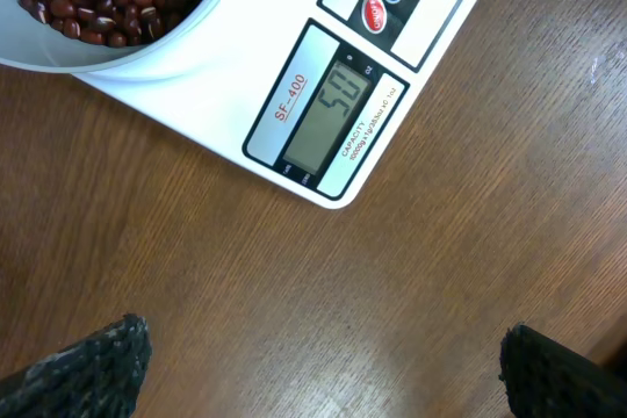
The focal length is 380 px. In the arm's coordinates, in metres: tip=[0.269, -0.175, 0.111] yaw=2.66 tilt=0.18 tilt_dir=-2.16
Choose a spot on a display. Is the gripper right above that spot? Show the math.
Display: pixel (346, 85)
Spot straight below the gripper: (326, 211)
Gap right in the picture ≈ 0.008 m
Gap up in the picture ≈ 0.066 m
Picture right, in the arm's axes = (cos(yaw), sin(yaw)) = (cos(2.66), sin(2.66)) = (-0.886, 0.463)
Picture up, in the arm's axes = (-sin(yaw), cos(yaw)) = (-0.463, -0.886)
Move = gap right × picture right + gap up × picture up = 0.008 × (-0.886, 0.463) + 0.066 × (-0.463, -0.886) = (-0.038, -0.055) m
Target = tip + move = (0.269, -0.175) + (-0.038, -0.055) = (0.231, -0.230) m
Distance to move = √((-0.038)² + (-0.055)²) = 0.067 m
Lined up (within 0.02 m)? 0.067 ≥ 0.02, so no
